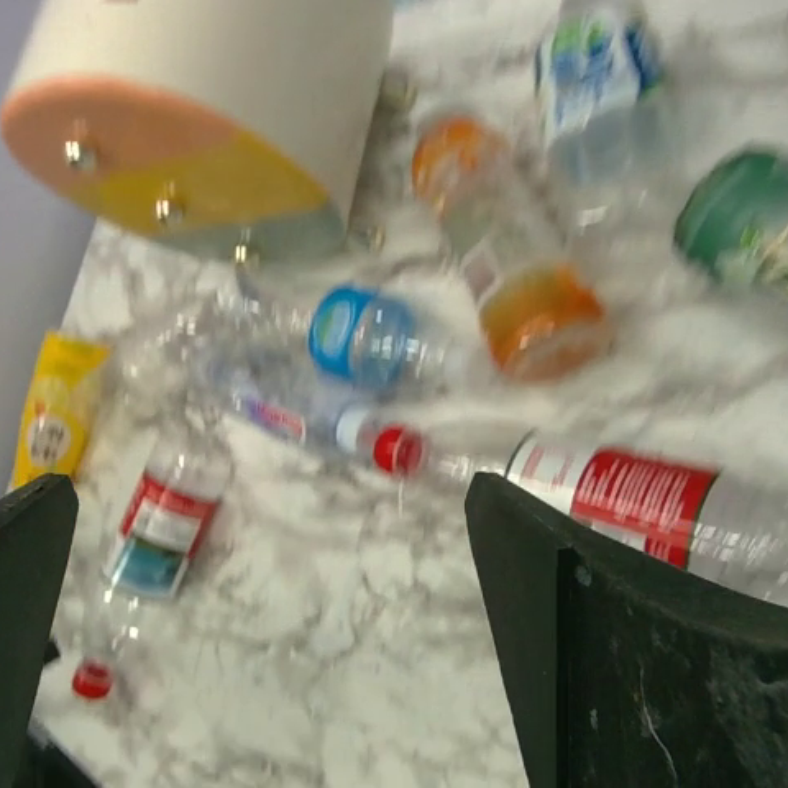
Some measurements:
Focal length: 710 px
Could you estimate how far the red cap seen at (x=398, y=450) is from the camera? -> 43.1 cm.
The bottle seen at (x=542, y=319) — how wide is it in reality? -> 5.7 cm.
